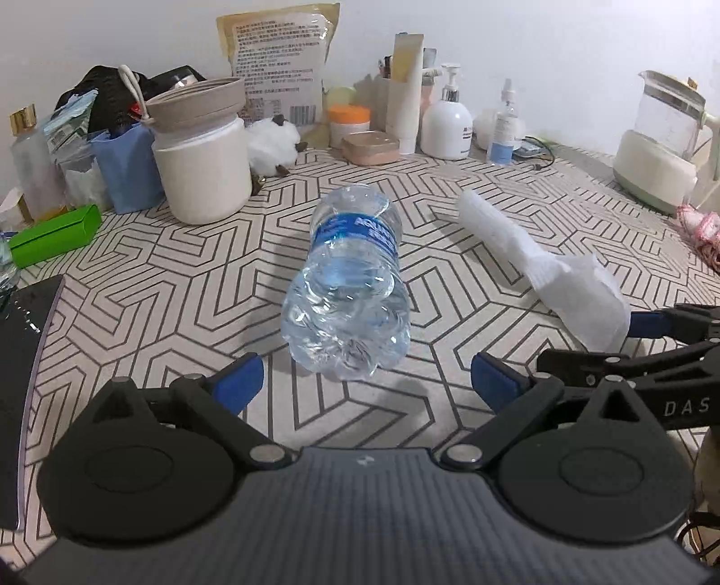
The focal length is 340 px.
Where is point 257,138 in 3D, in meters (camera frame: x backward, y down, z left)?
(-0.358, -0.167, 0.125)

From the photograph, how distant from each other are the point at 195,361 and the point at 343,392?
94 mm

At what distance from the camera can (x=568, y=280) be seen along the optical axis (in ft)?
0.69

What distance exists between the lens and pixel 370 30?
0.47 m

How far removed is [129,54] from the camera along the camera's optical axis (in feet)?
1.41

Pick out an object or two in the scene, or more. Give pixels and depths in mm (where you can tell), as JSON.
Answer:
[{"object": "plain white wall", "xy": [540, 35], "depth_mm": 463}, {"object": "table", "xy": [450, 216]}]

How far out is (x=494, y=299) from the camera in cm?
23.6

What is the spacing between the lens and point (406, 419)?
16.4cm

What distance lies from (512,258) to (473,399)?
0.403ft

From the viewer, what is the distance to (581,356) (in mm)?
135

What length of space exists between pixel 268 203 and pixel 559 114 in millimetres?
630

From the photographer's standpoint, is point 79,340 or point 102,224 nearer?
point 79,340

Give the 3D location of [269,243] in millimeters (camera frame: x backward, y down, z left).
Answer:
(-283, -32, 82)

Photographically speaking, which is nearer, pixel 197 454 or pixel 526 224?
pixel 197 454

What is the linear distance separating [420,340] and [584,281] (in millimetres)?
124

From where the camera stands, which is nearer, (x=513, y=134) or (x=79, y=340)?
(x=79, y=340)

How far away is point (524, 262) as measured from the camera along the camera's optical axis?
0.770 feet

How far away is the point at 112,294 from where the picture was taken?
0.743 feet
